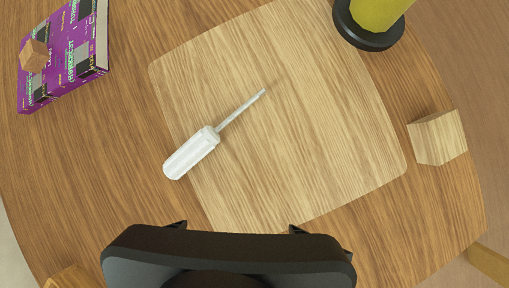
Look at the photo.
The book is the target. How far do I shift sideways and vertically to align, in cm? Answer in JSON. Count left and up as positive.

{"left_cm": 25.6, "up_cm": 17.8}

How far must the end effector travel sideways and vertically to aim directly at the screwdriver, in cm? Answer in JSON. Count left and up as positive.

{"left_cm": 4.2, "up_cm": 5.1}

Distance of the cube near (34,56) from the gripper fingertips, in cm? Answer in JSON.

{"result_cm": 37.2}

